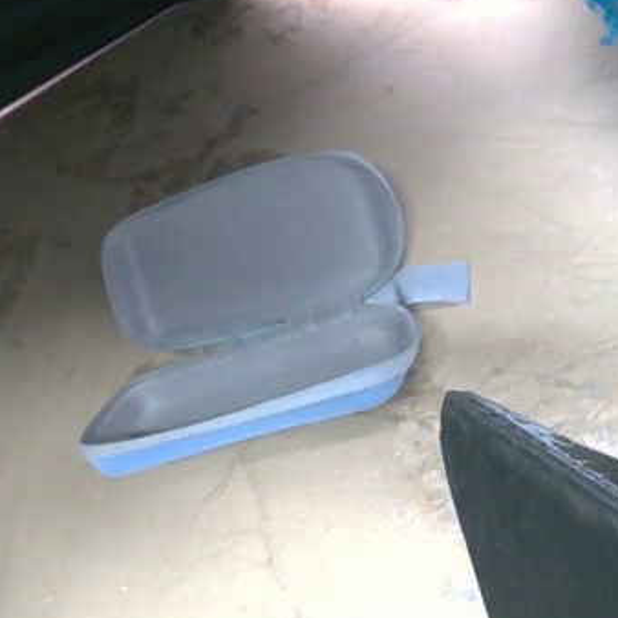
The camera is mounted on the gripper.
Question: Estimate the case lid's real width, not how big it looks in the image.
Answer: About 3.5 inches across.

Question: Checking: how far is the case lid from my camera right now?
Answer: 17.5 inches.

